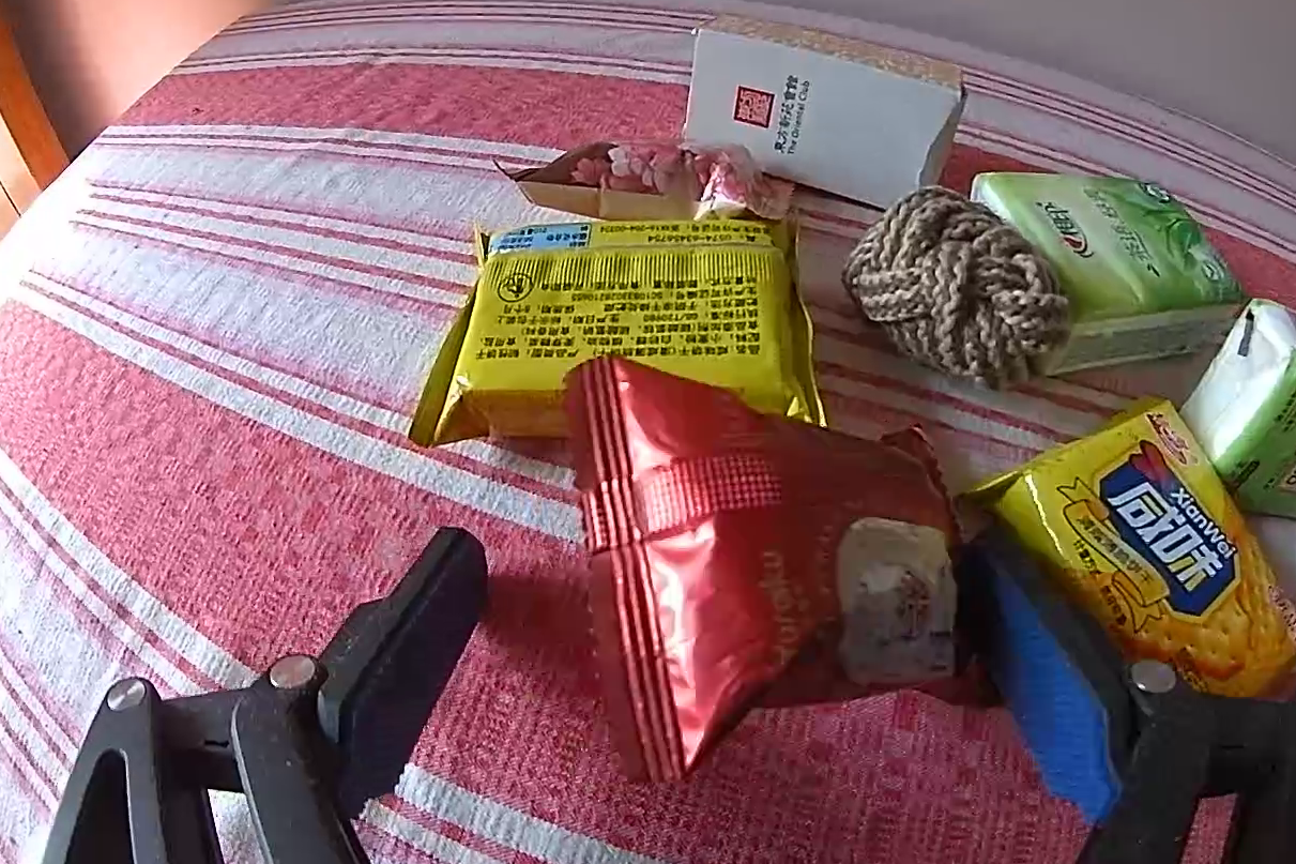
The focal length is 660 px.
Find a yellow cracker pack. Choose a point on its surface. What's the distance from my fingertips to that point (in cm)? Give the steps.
Where the fingertips would meet: at (716, 522), depth ≈ 13.1 cm
Yellow cracker pack: at (703, 301), depth ≈ 13.2 cm
Ahead = object depth - fingertip depth = 13.2 - 13.1 = 0.1 cm
Right of the fingertips ≈ -0.3 cm
Down from the fingertips ≈ -4.5 cm
Total distance = √(ahead² + right² + down²) = √(0.1² + (-0.3)² + (-4.5)²) = 4.5 cm
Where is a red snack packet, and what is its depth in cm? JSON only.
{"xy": [763, 557], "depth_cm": 7.8}
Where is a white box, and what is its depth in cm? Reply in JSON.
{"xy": [847, 118], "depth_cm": 17.2}
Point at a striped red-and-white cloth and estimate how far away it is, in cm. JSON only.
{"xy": [168, 470], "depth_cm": 12.2}
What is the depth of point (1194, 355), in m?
0.158
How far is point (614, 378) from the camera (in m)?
0.092
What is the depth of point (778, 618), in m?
0.073
